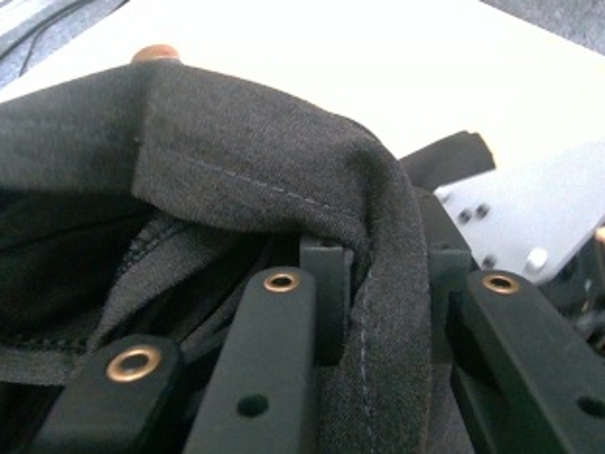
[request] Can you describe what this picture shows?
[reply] A close-up from a gripper camera shows dark stitched fabric bunched up around black gripper fingers, with a pale surface behind.
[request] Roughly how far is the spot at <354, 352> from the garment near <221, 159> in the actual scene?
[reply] About 50 mm.
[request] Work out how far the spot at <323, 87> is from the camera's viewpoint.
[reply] About 363 mm.
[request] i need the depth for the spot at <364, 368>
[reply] About 81 mm.
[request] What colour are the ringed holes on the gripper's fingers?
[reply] The ringed holes are a brassy gold colour.
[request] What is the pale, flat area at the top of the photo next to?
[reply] The dark stitched fabric
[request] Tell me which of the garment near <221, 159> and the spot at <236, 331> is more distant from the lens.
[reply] The garment near <221, 159>.
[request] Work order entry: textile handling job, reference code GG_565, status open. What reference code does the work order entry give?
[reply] GG_565
